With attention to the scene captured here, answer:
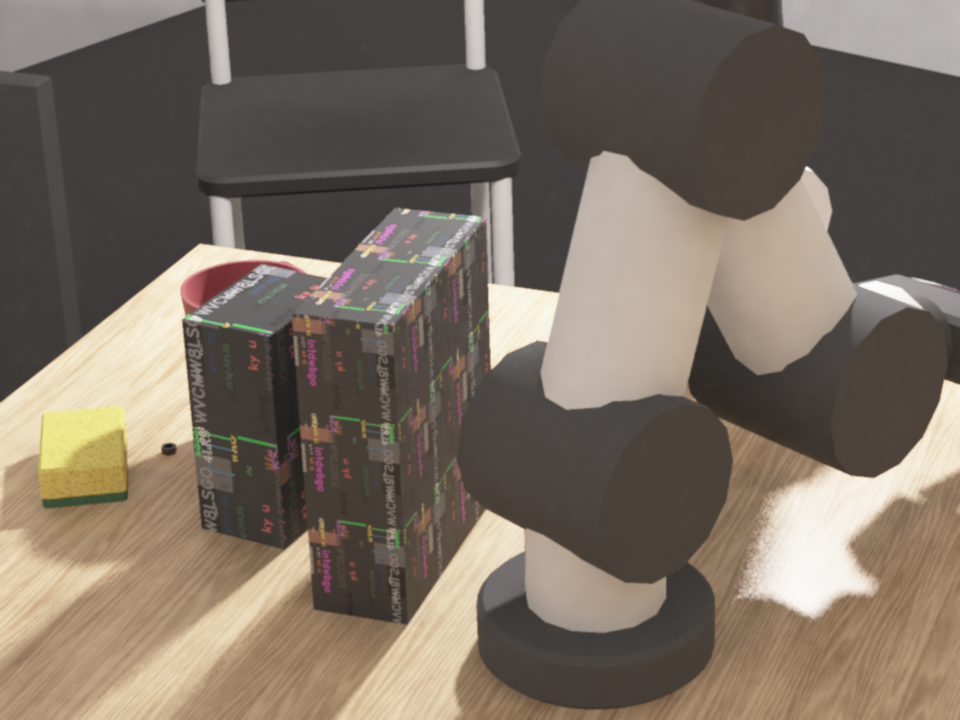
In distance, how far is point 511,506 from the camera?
4.243 ft

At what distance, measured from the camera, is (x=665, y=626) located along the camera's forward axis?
1310mm

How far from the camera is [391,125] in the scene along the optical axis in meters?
3.26

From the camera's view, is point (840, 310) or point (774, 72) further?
point (840, 310)

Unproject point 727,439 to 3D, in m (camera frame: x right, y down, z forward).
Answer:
(0.137, 0.044, 1.287)

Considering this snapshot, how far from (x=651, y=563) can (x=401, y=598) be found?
0.578 ft

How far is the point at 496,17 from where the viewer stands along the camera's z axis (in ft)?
17.00

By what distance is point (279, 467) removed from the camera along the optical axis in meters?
1.44

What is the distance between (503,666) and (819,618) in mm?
200

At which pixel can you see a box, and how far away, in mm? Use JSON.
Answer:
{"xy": [391, 410], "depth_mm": 1321}

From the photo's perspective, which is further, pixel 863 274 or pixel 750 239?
pixel 863 274

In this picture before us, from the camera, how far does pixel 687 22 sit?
1216 millimetres

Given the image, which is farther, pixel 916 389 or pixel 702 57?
pixel 916 389

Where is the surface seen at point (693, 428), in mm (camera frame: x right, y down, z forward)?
(116, 37, 1263)

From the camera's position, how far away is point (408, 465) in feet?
4.43

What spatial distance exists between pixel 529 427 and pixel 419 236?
189 millimetres

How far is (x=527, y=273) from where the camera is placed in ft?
12.84

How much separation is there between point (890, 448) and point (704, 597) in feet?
0.47
